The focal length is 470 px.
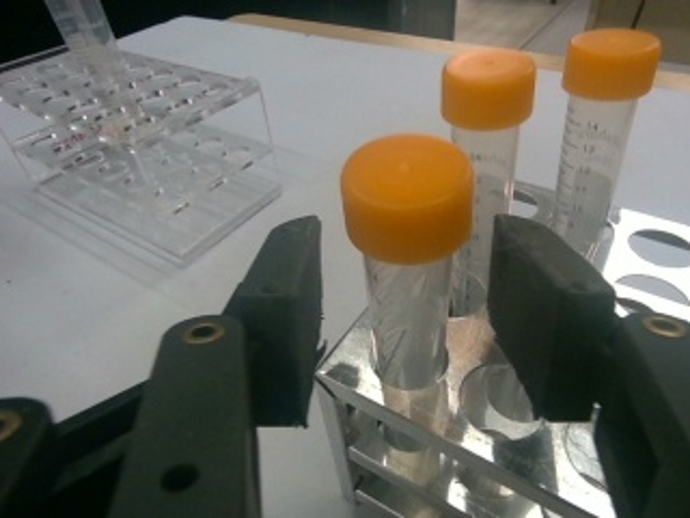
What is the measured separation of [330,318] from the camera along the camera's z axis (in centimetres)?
21.9

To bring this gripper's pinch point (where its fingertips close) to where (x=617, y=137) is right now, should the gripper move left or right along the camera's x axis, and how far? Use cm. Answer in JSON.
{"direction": "right", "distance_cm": 5.5}

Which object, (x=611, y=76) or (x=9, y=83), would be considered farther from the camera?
(x=9, y=83)

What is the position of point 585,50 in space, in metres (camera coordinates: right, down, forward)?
(0.056, -0.049, 0.106)

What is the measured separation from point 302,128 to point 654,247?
25.2cm

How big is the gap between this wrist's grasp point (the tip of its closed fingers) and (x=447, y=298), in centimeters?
2.4

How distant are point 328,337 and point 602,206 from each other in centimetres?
12.4

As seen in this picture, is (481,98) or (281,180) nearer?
(481,98)

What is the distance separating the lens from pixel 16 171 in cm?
34.5

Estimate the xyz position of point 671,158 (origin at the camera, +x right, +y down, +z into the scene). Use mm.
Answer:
(218, -67, 298)

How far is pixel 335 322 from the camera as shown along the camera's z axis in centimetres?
21.7

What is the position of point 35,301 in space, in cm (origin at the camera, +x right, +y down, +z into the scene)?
(-15.4, 2.1, 24.3)

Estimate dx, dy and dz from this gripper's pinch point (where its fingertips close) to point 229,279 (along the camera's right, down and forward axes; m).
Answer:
(-0.074, 0.004, 0.133)

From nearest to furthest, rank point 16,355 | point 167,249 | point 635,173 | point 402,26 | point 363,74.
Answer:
point 16,355 → point 167,249 → point 635,173 → point 363,74 → point 402,26

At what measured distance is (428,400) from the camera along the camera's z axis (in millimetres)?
102

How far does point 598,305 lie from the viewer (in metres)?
0.07

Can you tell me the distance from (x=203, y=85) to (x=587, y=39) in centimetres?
20.4

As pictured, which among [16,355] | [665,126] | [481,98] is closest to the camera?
[481,98]

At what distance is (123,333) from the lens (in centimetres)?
22.3

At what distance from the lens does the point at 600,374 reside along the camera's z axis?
73 mm

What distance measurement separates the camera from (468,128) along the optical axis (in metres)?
0.10

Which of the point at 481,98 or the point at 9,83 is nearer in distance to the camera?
the point at 481,98

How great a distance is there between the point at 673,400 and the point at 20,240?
32.5 cm

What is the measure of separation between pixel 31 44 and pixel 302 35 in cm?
53.0

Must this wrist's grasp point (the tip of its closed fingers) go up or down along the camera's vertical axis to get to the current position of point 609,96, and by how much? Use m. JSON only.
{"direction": "up", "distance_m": 0.045}

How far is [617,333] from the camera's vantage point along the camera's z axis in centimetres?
6.9

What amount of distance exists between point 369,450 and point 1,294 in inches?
8.71
